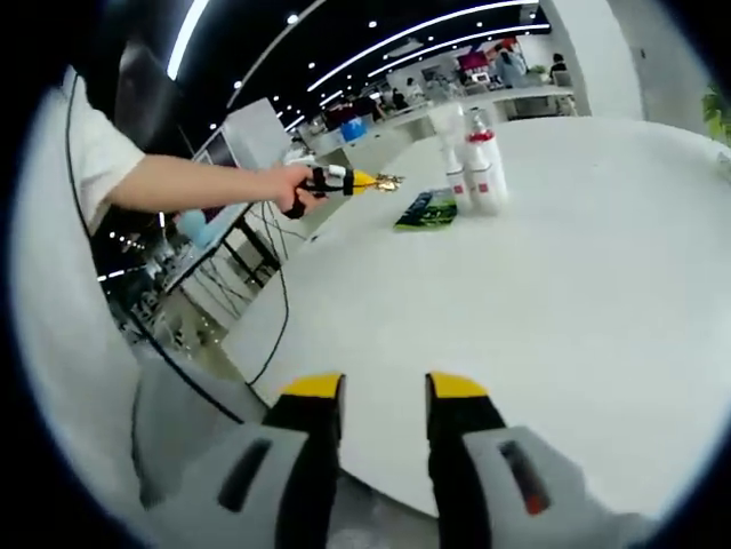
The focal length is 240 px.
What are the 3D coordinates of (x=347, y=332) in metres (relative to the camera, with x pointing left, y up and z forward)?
(0.045, -0.084, 0.302)

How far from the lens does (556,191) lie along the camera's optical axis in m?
0.322

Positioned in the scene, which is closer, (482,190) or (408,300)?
(408,300)

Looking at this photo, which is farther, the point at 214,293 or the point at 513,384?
the point at 214,293

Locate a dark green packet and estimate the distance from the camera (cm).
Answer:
(424, 209), 45.3 cm

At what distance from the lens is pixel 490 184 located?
0.321 meters

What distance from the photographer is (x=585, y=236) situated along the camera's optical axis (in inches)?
9.06

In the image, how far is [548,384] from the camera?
0.479ft

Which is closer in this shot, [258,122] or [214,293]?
[214,293]

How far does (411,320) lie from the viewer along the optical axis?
10.69 inches

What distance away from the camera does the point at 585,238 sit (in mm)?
228

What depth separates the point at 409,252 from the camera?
1.238 feet

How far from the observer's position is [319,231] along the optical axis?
636 millimetres

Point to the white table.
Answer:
[571,286]

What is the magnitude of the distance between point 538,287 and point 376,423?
21.8 centimetres

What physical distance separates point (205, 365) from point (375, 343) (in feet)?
8.258

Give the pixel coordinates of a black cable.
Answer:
(287, 313)

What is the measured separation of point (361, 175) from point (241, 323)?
40.6cm

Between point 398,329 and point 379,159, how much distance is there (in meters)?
2.861

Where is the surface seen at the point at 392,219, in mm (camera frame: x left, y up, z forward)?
(-21, 102, 494)
